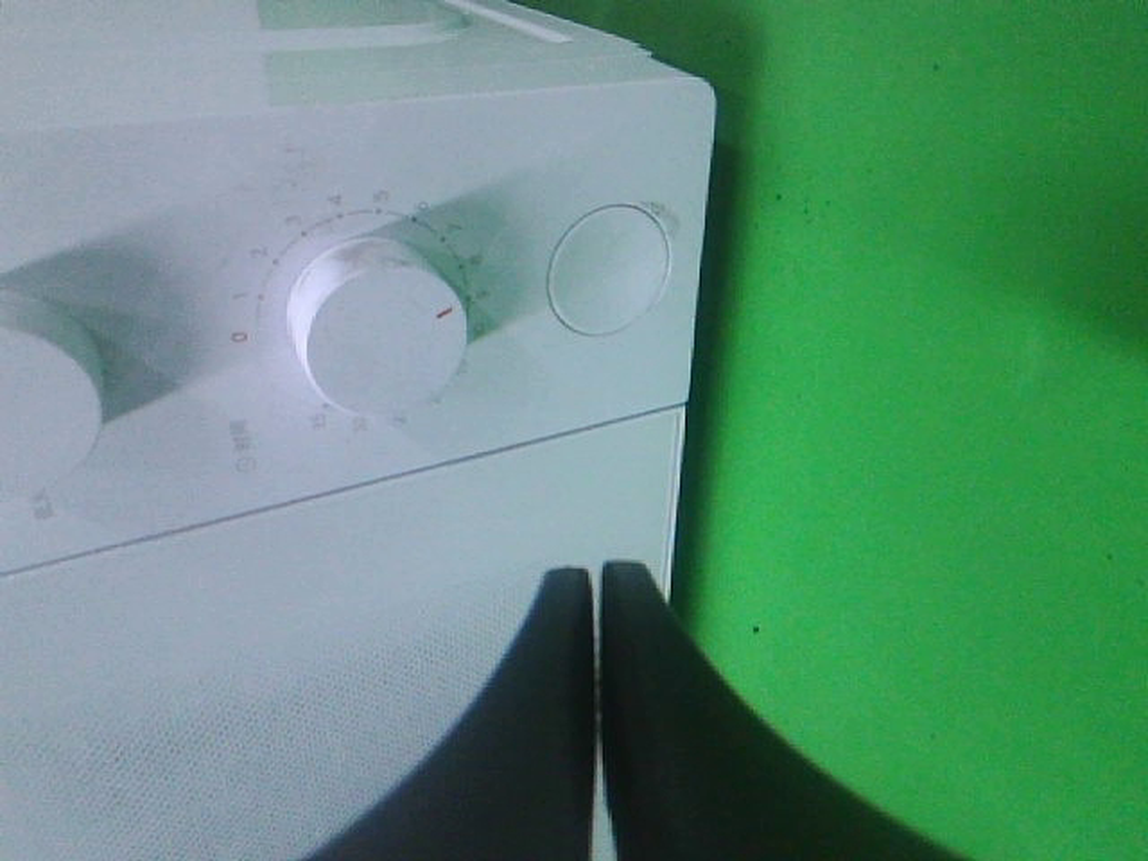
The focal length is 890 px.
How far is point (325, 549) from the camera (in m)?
0.237
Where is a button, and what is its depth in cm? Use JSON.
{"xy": [610, 269], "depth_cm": 22.6}
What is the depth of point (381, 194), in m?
0.195
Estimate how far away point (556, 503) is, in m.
0.259
